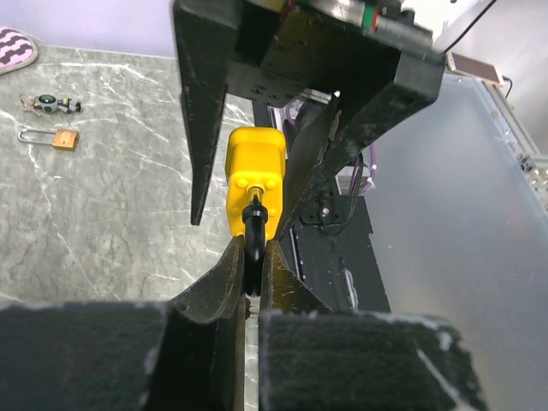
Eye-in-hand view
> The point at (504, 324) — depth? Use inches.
19.0 in from the camera.
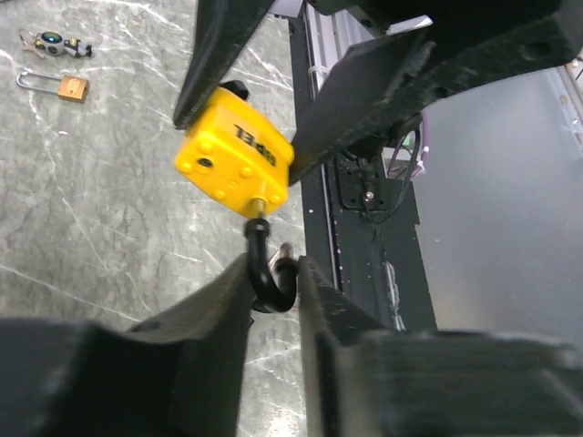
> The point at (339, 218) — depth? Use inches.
17.7 in from the camera.
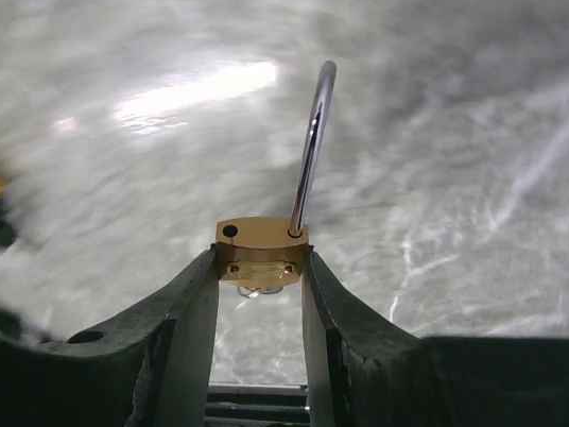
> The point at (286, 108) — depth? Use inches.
7.1 in from the camera.
